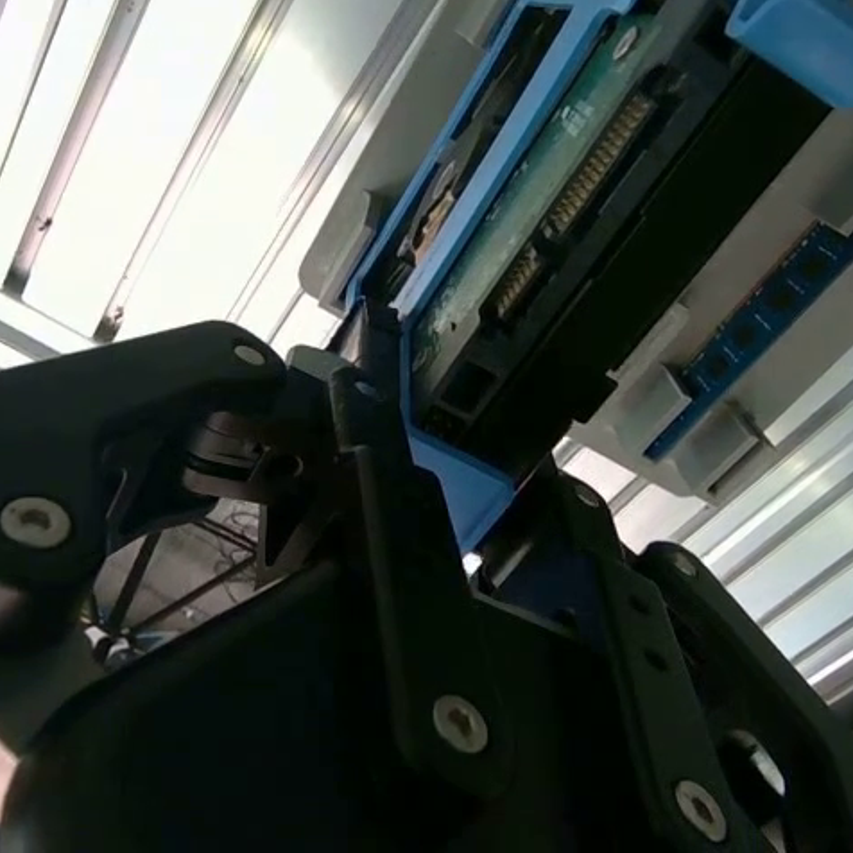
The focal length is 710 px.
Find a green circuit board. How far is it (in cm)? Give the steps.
Position in the image: (556, 176)
Opposite edges: (424, 371), (658, 26)
Span in the image = sqrt((658 - 424)**2 + (371 - 26)**2) = 417 px
True span ~ 6.7 cm
Distance = focal length * true span / span in the image = 710 * 6.7 / 417 = 11.4 cm
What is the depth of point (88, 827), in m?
0.051
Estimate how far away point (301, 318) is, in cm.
29.6
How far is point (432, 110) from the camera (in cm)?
24.4
